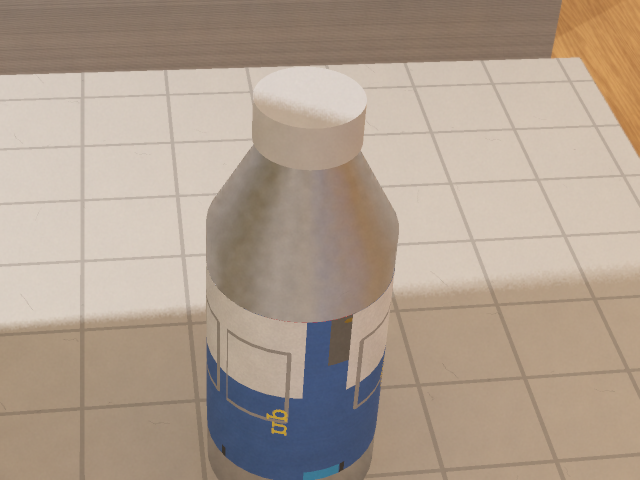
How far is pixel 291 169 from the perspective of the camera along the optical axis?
325 mm

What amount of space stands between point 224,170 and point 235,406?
0.592 feet

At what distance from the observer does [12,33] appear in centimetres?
64.0

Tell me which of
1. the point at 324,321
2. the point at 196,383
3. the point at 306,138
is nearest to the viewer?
the point at 306,138

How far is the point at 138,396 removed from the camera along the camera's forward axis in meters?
0.426

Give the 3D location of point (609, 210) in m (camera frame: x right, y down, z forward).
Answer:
(0.122, -0.012, 0.523)

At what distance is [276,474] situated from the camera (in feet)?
1.245

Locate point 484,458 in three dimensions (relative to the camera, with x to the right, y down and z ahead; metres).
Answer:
(0.055, 0.073, 0.413)

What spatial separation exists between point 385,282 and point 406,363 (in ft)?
0.337

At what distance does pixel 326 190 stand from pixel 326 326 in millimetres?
40

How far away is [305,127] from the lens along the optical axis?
314 mm

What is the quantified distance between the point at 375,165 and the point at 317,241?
0.215 m

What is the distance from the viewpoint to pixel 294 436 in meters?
0.368

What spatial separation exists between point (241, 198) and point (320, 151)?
2.9 centimetres

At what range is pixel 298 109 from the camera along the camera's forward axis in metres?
0.321

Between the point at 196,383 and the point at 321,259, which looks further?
the point at 196,383

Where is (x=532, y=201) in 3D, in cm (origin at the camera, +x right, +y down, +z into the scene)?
(9.0, -1.6, 52.5)

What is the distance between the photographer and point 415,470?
40.7cm

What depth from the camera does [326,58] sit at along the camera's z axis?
2.222ft

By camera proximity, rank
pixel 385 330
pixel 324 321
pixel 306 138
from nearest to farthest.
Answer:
pixel 306 138 → pixel 324 321 → pixel 385 330

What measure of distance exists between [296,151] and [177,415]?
0.137 metres

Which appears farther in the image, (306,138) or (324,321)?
(324,321)
